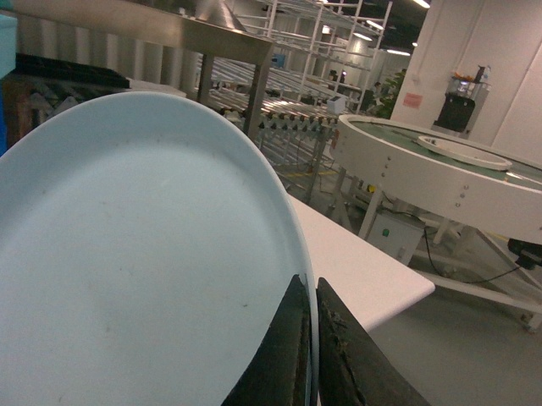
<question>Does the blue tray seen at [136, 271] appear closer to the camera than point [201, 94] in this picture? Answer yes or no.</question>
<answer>yes</answer>
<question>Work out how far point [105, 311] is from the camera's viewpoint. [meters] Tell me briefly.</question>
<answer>Maybe 0.131 m.</answer>
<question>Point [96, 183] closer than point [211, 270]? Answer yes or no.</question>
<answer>no</answer>
